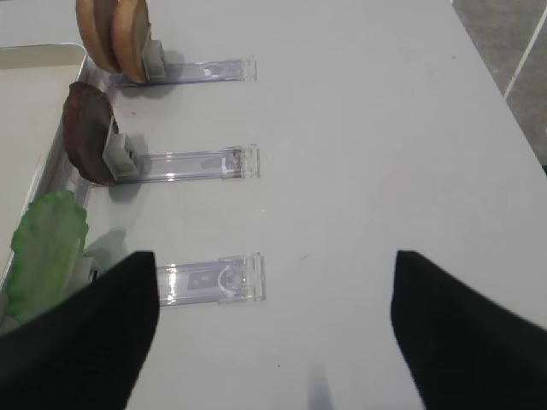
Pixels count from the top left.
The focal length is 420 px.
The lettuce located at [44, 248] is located eight inches from the end effector's fingertips.
